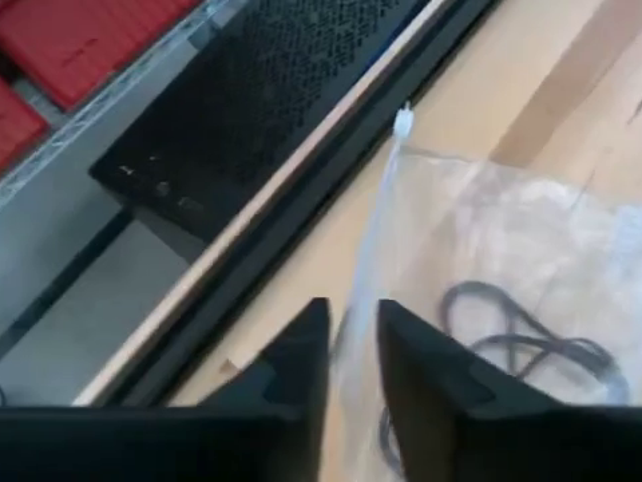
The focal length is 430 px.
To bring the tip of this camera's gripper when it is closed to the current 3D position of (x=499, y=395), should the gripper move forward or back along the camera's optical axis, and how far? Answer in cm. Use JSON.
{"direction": "back", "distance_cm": 4.9}

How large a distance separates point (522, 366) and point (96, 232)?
140.6 centimetres

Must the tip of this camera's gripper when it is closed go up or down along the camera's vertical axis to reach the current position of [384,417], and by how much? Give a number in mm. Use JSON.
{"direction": "down", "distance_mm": 50}

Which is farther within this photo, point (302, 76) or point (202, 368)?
point (302, 76)

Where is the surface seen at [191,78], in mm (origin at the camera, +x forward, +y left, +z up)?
(567, 169, 213)

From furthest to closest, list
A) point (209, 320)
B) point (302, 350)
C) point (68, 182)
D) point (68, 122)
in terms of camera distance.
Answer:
point (68, 182), point (68, 122), point (209, 320), point (302, 350)

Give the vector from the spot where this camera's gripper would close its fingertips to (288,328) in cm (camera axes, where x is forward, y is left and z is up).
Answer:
(-2.4, 1.6, 0.3)

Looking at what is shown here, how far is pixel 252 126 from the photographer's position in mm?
492

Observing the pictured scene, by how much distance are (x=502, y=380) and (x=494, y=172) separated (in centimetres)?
17.2

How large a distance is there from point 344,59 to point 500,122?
32.1 cm

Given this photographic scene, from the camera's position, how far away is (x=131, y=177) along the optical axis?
1.633ft

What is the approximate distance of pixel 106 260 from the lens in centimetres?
129.7

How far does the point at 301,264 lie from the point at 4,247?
1.386m

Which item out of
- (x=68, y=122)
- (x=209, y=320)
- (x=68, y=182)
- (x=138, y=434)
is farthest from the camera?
(x=68, y=182)

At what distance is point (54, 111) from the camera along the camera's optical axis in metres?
0.917

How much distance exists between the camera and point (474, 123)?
0.234 metres

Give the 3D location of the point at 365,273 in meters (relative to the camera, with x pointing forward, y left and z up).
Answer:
(0.206, -0.021, -0.016)

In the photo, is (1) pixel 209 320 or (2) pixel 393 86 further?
(2) pixel 393 86

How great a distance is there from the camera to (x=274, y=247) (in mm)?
211

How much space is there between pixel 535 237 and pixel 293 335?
15.4cm

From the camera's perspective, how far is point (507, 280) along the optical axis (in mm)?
188

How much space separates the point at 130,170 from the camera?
0.503 m

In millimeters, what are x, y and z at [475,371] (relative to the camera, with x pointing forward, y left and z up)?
(68, -24, -20)

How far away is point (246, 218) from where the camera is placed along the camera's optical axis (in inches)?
8.74

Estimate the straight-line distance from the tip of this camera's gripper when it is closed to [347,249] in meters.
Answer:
0.107

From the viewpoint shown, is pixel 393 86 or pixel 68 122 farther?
pixel 68 122

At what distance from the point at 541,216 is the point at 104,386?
0.210 m
